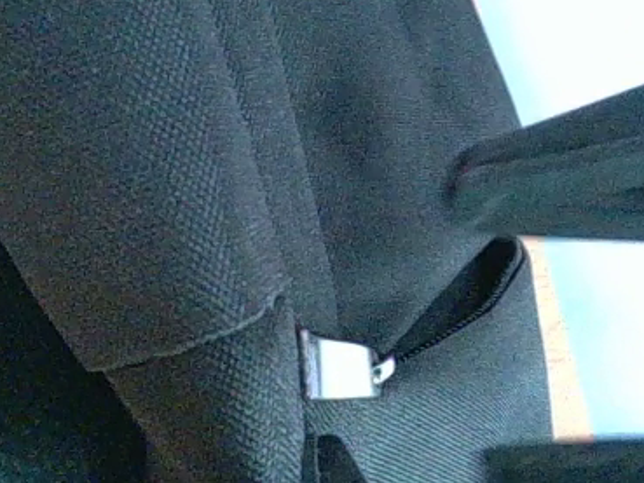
Report the depth value at the spot at pixel 100,163. Roughly is fine.
Roughly 7 centimeters.

How far is the spot at pixel 110,133 from where the picture was taken? Roughly is fine.
Close to 7 centimeters.

How far is the spot at pixel 540,138 from the spot at pixel 11,304? Roughly is fine.
The distance is about 11 centimeters.

Which is closest to the camera between the spot at pixel 103,197 and the spot at pixel 11,304?
Looks like the spot at pixel 103,197.

What depth would a depth sensor at the camera report for the spot at pixel 540,138? Roughly is fine.
About 9 centimeters.

